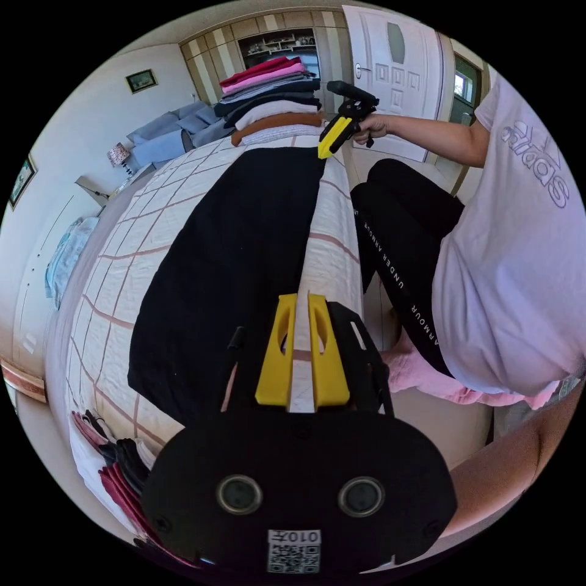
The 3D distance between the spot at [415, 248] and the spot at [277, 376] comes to 39.0 cm.
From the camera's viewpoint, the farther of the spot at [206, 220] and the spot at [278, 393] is the spot at [206, 220].
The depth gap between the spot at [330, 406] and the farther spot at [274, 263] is 19.7 cm.
